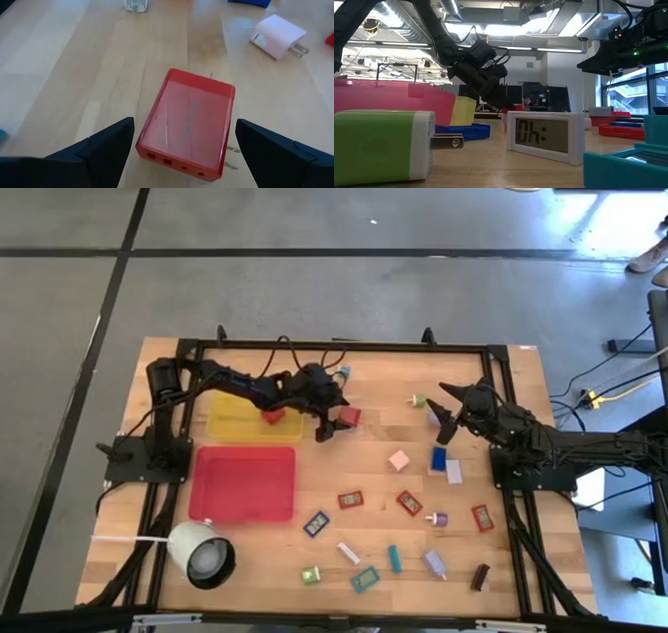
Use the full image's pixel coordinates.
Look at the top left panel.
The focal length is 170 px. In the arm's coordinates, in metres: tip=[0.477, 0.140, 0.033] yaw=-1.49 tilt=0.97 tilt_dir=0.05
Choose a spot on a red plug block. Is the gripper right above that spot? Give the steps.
Red plug block: at (188, 125)
Going straight down, the gripper lands at: (184, 125)
Offset right in the picture ≈ 0.000 m
Offset up in the picture ≈ -0.008 m
Picture right, in the arm's axes = (cos(yaw), sin(yaw)) = (cos(-1.49), sin(-1.49)) = (0.081, -0.997)
Picture up, in the arm's axes = (-sin(yaw), cos(yaw)) = (0.997, 0.081)
Move = offset right × picture right + offset up × picture up = 0.000 × (0.081, -0.997) + (-0.008) × (0.997, 0.081) = (-0.008, -0.001) m
Target = tip + move = (0.477, 0.140) + (-0.008, -0.001) = (0.469, 0.139) m
Distance to move = √((-0.008)² + (-0.001)²) = 0.008 m
Lined up (within 0.02 m)? 0.008 < 0.02, so yes
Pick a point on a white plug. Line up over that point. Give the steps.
White plug: at (276, 36)
Going straight down, the gripper lands at: (184, 125)
Offset right in the picture ≈ 0.112 m
Offset up in the picture ≈ 0.114 m
Picture right, in the arm's axes = (cos(yaw), sin(yaw)) = (cos(-1.49), sin(-1.49)) = (0.081, -0.997)
Picture up, in the arm's axes = (-sin(yaw), cos(yaw)) = (0.997, 0.081)
Move = offset right × picture right + offset up × picture up = 0.112 × (0.081, -0.997) + 0.114 × (0.997, 0.081) = (0.123, -0.102) m
Target = tip + move = (0.477, 0.140) + (0.123, -0.102) = (0.600, 0.038) m
Distance to move = √(0.123² + (-0.102)²) = 0.160 m
Lined up to begin with (within 0.02 m)? 0.160 ≥ 0.02, so no
